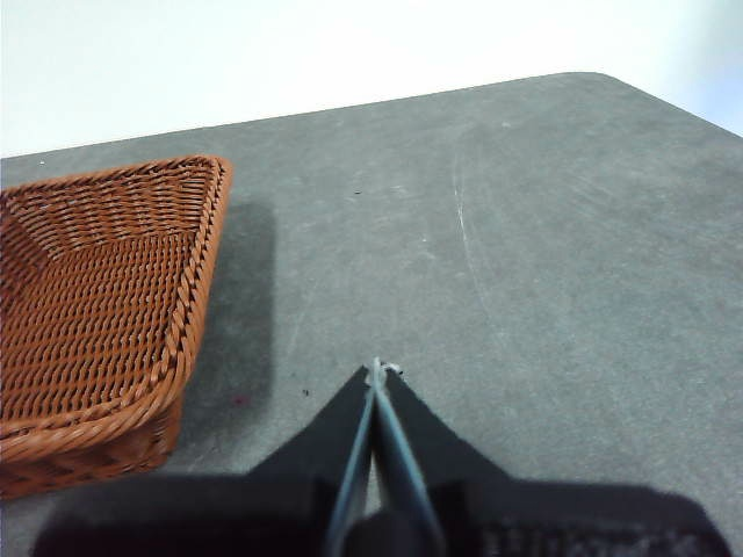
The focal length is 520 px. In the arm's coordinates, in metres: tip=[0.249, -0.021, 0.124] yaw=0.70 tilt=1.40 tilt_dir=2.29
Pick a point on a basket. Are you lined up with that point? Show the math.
Basket: at (109, 250)
Spot straight below the gripper: below the picture
Error right in the picture ≈ -0.224 m
Error up in the picture ≈ 0.267 m
Picture right, in the arm's axes = (cos(yaw), sin(yaw)) = (cos(0.70), sin(0.70)) = (0.765, 0.644)
Picture up, in the arm's axes = (-sin(yaw), cos(yaw)) = (-0.644, 0.765)
Move = error right * picture right + error up * picture up = -0.224 * (0.765, 0.644) + 0.267 * (-0.644, 0.765) = (-0.343, 0.060) m
Goal = tip + move = (0.249, -0.021) + (-0.343, 0.060) = (-0.094, 0.039) m
Length of the move = sqrt((-0.343)^2 + 0.060^2) = 0.348 m
Lined up (within 0.02 m)? 0.348 >= 0.02, so no
